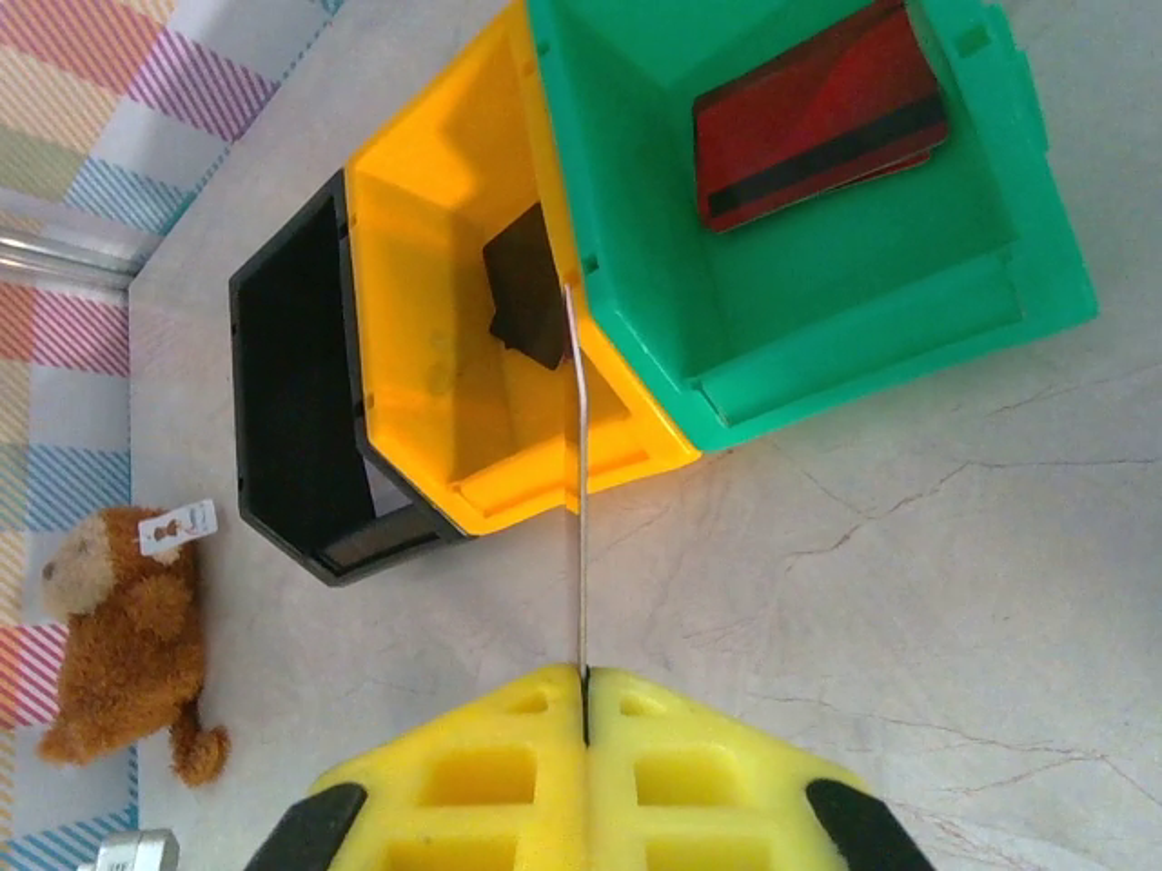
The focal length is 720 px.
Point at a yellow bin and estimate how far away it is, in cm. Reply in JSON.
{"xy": [465, 416], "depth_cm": 32.7}
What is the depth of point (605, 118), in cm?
25.2
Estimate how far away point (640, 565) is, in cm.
29.8
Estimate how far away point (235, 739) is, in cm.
50.9
